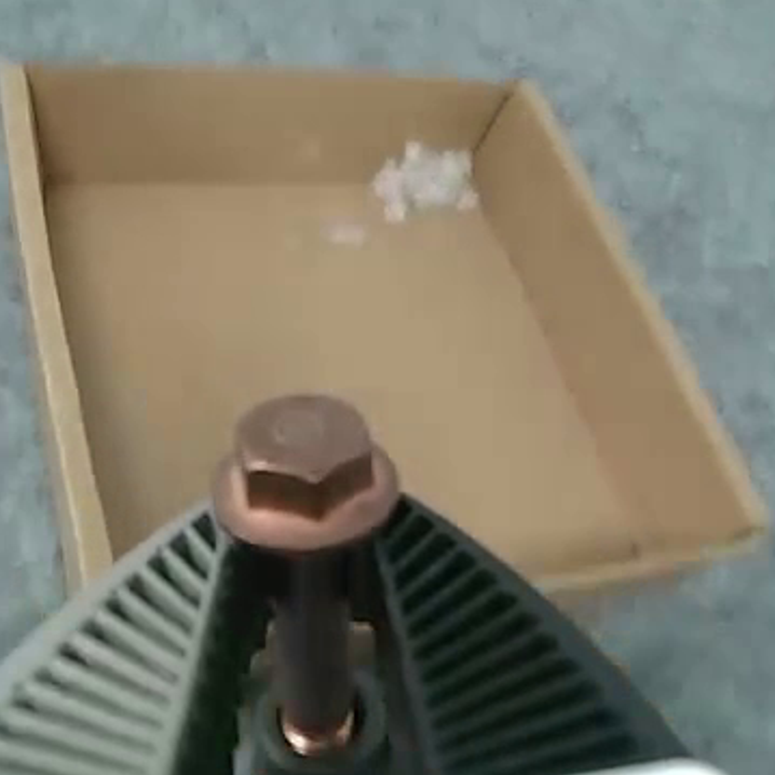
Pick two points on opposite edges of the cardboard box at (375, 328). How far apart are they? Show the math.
True size ≈ 15.6 cm
Opposite edges: (33, 325), (670, 331)
Size in the image = √((670 − 33)² + (331 − 325)²) = 637 px
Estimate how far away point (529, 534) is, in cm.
25.2
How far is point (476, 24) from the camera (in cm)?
38.0
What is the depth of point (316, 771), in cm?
13.2
